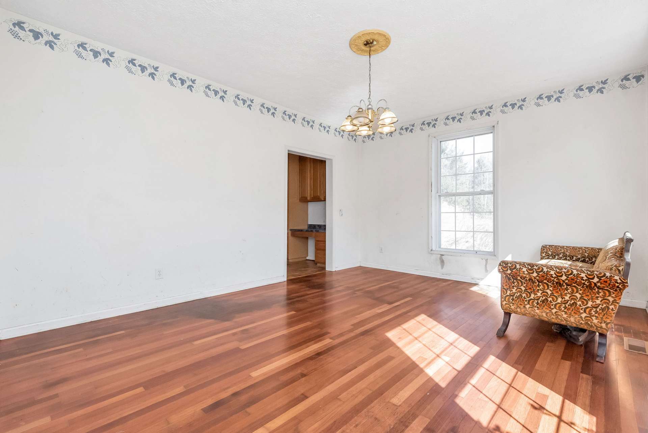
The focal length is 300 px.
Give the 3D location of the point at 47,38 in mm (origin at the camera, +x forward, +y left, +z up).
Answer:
(2852, 2641, 1695)

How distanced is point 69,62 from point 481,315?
4.97m

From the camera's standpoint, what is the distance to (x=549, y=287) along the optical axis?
2441 mm

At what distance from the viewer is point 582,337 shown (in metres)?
2.49

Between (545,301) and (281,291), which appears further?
(281,291)

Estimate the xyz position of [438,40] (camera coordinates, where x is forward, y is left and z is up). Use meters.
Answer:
(3.00, -1.15, 1.77)

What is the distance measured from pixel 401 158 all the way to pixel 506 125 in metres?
1.76

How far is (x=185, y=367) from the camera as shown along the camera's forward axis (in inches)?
84.3

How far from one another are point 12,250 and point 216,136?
237 centimetres

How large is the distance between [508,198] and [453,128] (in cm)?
146

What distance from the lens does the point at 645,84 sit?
3.54 metres

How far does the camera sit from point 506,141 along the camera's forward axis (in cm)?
453

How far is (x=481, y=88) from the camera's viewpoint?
415cm

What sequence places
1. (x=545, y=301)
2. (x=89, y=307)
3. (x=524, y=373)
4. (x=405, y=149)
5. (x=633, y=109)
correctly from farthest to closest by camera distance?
1. (x=405, y=149)
2. (x=633, y=109)
3. (x=89, y=307)
4. (x=545, y=301)
5. (x=524, y=373)

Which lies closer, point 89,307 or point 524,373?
point 524,373

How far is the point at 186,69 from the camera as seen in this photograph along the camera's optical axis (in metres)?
3.71

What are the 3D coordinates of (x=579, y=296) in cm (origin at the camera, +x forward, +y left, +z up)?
(230, -197, -61)

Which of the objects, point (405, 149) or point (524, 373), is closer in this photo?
point (524, 373)

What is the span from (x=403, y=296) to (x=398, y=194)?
2.33 meters

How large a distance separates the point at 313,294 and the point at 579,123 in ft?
13.8

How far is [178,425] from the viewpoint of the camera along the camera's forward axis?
1.53 metres

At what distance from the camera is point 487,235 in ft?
15.6

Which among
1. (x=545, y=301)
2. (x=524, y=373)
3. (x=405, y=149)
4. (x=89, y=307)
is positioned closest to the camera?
(x=524, y=373)
